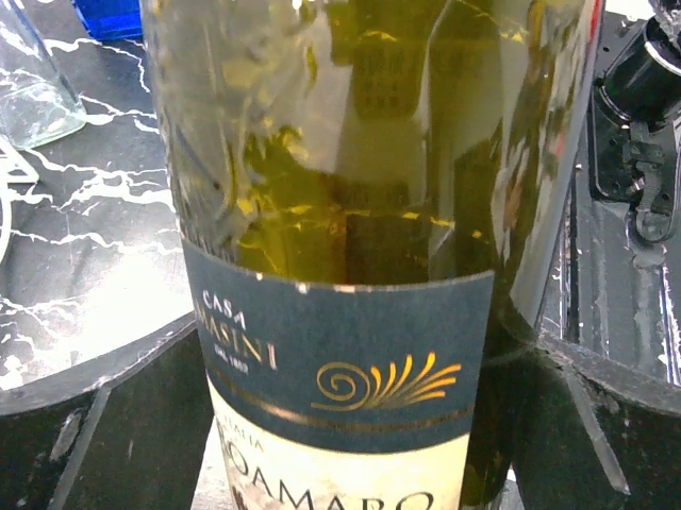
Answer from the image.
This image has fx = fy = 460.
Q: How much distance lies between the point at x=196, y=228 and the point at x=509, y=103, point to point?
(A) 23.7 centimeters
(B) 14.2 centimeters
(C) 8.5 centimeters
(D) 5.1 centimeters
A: D
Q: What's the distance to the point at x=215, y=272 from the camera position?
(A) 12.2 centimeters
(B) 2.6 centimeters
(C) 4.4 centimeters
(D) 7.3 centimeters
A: D
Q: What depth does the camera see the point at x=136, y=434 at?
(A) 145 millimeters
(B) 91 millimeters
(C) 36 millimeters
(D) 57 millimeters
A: B
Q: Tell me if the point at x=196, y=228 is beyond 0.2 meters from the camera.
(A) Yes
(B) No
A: B
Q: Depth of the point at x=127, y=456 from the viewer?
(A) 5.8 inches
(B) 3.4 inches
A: B
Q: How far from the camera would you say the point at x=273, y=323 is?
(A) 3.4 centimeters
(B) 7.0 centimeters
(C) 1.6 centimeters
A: B
